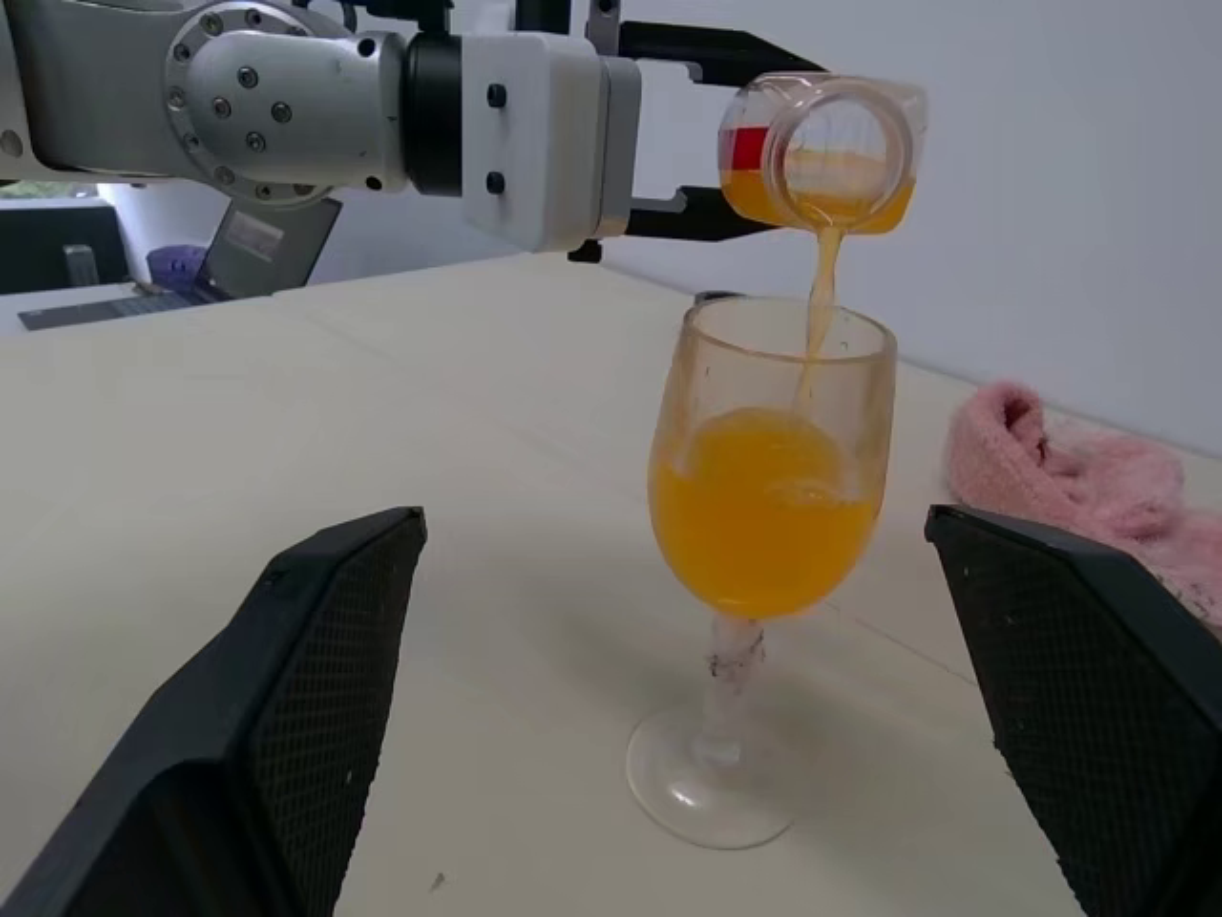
Operator: If the photo is revealed on screen with an upward wipe, which of the bottle at (816,148) or the drink shows up first?
Robot: the drink
Operator: Reading the image line by line, starting at the top like a page of text, which of the drink or the bottle at (816,148) comes earlier?
Robot: the bottle
